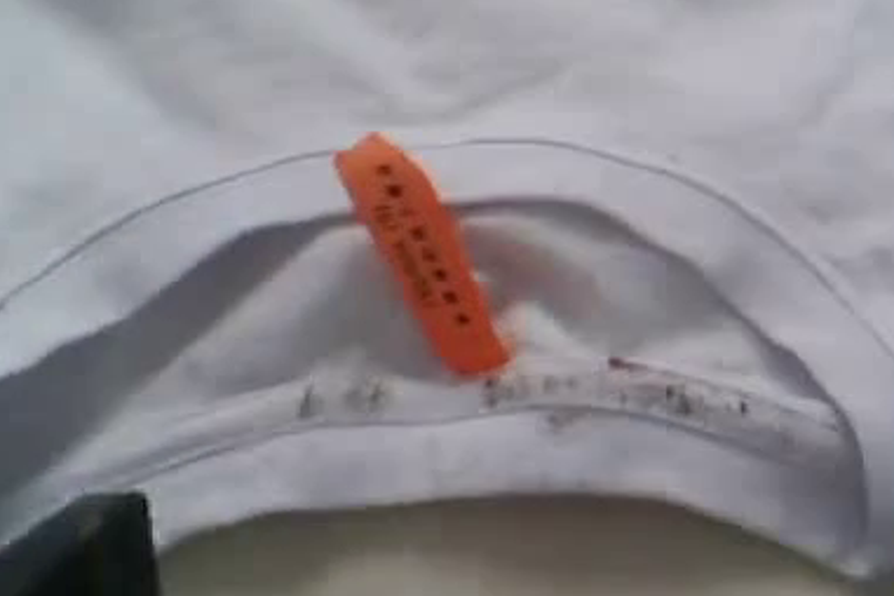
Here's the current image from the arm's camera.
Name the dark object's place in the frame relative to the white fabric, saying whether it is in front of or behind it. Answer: In front of the white fabric, at the lower left
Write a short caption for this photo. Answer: Orange tag on a white garment's neckline
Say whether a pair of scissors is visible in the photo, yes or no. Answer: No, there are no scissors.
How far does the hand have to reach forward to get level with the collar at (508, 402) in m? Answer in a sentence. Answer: The axial distance from the jaws to the collar at (508, 402) is 0.103 m.
